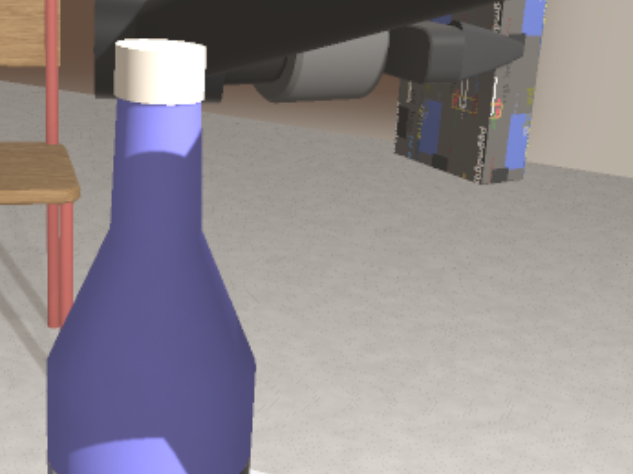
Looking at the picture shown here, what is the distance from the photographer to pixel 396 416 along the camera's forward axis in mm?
2228

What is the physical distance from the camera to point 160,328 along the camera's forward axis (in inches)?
13.70

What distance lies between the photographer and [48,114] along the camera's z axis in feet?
7.803

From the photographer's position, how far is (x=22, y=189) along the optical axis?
2035mm

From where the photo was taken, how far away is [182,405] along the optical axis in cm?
34.8

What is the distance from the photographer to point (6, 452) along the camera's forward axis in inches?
77.50

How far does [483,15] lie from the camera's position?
660mm

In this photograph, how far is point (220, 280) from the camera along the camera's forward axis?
0.370 metres

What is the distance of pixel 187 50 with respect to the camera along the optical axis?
339 mm
